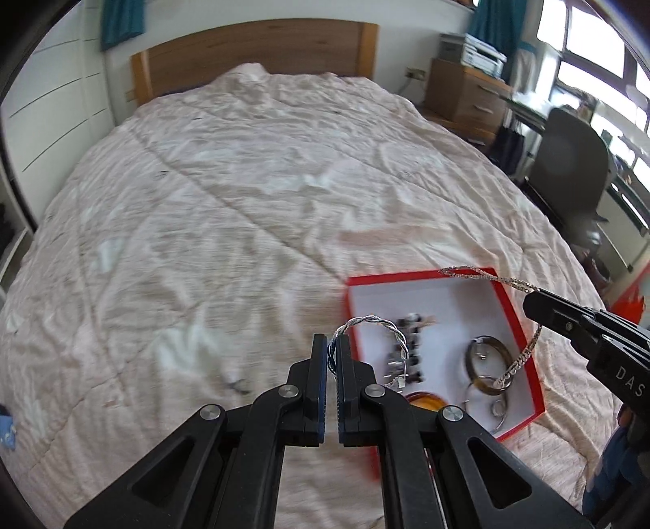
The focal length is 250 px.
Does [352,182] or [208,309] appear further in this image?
[352,182]

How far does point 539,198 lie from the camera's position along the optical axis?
0.803 m

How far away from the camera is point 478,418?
0.206 metres

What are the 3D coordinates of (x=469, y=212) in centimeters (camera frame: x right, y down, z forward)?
(26.4, -12.3, 41.3)

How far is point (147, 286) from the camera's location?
0.887ft

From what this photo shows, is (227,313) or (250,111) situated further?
(250,111)

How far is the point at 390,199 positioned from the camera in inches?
16.35

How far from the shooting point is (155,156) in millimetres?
520

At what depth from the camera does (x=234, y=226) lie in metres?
0.344

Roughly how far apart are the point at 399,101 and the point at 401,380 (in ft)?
3.804

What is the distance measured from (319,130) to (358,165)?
9.48 inches

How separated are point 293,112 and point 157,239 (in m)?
0.657

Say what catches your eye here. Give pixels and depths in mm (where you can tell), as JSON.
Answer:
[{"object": "wooden headboard", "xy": [255, 49]}, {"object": "brown bangle", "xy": [487, 357]}, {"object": "twisted silver bangle", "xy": [378, 326]}, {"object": "shallow red box", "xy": [521, 339], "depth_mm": 233}, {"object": "silver chain", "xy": [487, 276]}]

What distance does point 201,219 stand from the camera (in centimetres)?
35.1

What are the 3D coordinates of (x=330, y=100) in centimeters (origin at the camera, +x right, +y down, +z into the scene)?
(0.2, -69.9, 81.3)

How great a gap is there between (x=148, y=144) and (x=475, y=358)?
3.337 ft

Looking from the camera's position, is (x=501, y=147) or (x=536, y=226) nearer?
(x=536, y=226)

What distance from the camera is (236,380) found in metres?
0.216
